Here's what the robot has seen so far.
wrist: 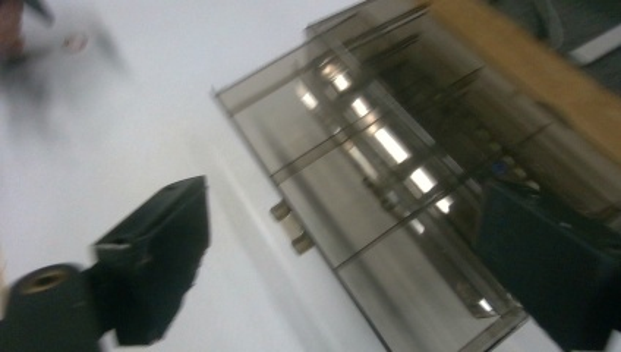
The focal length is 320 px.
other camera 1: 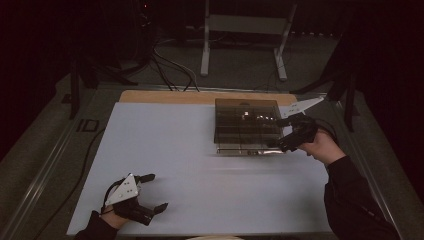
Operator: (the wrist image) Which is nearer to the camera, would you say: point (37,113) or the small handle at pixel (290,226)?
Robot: The small handle at pixel (290,226)
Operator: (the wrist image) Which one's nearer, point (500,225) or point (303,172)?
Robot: Point (500,225)
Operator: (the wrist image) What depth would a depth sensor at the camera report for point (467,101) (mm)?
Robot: About 289 millimetres
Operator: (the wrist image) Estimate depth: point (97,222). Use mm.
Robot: About 284 millimetres
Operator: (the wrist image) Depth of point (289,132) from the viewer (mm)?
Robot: About 319 millimetres
